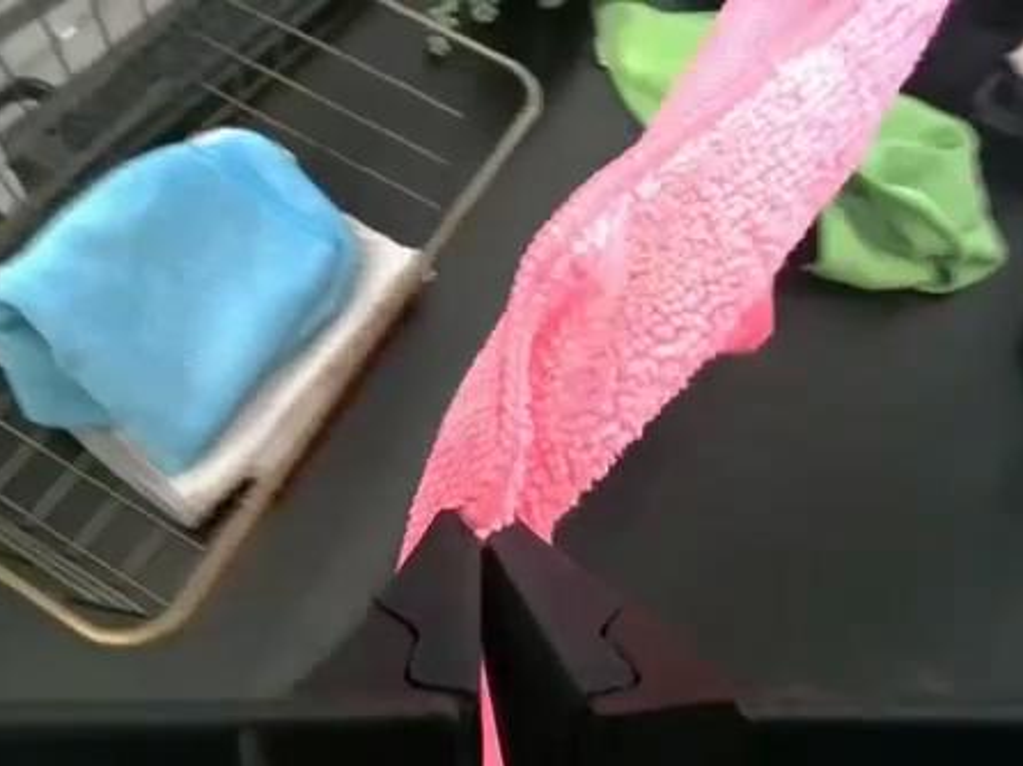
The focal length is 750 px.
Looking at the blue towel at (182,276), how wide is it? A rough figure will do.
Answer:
11 centimetres
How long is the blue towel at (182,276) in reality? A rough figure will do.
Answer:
17 centimetres
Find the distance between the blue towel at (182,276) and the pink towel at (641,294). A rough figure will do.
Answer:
24 centimetres
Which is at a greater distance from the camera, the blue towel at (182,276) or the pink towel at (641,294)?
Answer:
the blue towel
